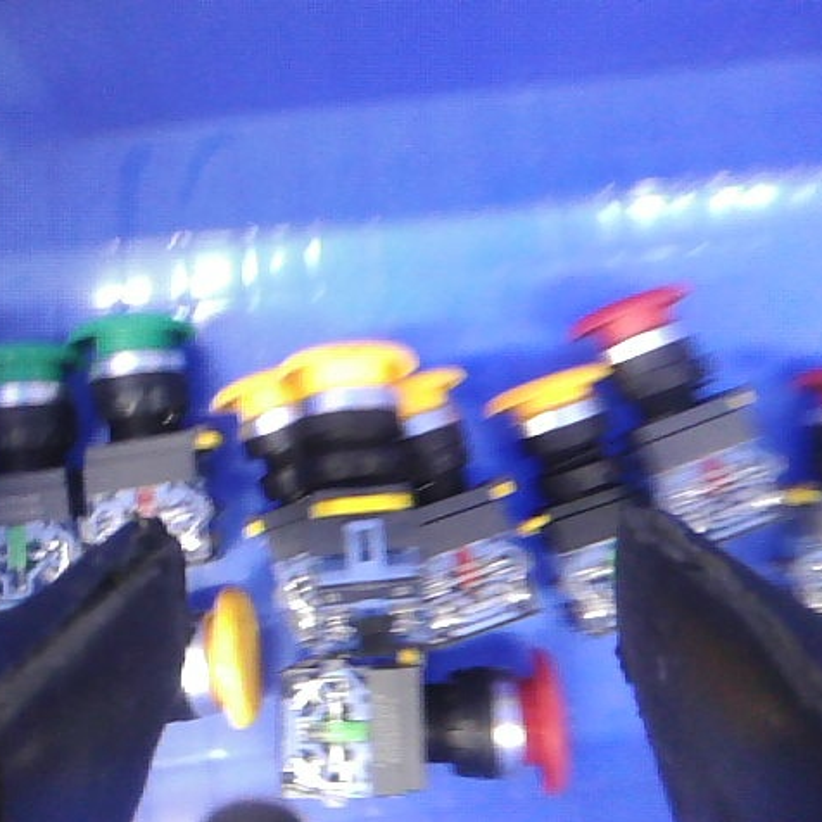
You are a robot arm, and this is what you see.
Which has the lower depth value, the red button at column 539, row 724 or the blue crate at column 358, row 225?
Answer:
The red button.
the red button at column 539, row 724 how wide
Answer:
Around 13 millimeters.
